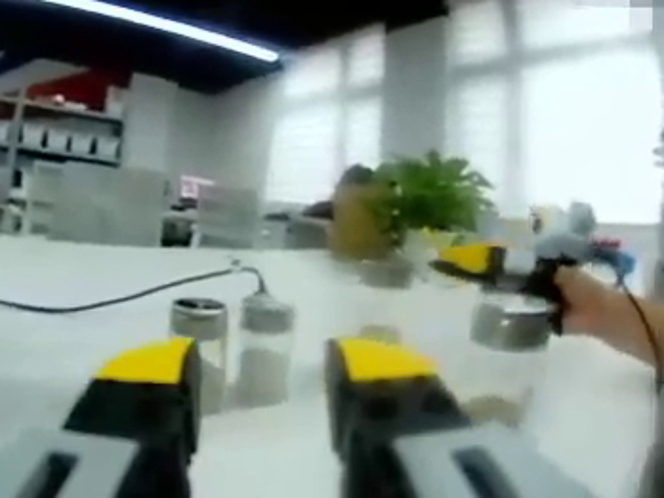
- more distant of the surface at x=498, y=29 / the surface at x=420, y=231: The surface at x=498, y=29.
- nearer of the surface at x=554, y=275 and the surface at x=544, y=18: The surface at x=554, y=275.
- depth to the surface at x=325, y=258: 1.4 m.
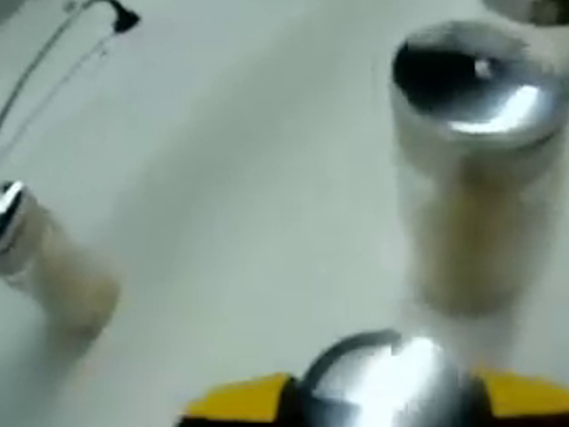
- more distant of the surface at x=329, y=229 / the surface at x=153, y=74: The surface at x=153, y=74.
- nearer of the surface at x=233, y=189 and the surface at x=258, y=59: The surface at x=233, y=189.
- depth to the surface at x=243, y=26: 0.4 m.
